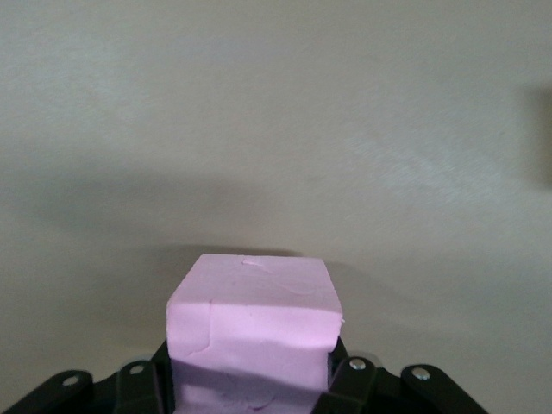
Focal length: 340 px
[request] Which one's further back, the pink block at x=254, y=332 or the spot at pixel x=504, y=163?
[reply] the spot at pixel x=504, y=163
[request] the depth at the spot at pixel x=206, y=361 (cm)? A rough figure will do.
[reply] about 12 cm
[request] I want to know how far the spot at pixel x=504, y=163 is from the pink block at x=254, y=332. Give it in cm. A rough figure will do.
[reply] about 18 cm
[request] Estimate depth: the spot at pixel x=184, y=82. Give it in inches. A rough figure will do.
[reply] about 8 in
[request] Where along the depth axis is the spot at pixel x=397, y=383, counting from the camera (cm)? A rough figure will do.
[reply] about 11 cm
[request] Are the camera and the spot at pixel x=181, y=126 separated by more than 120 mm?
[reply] yes
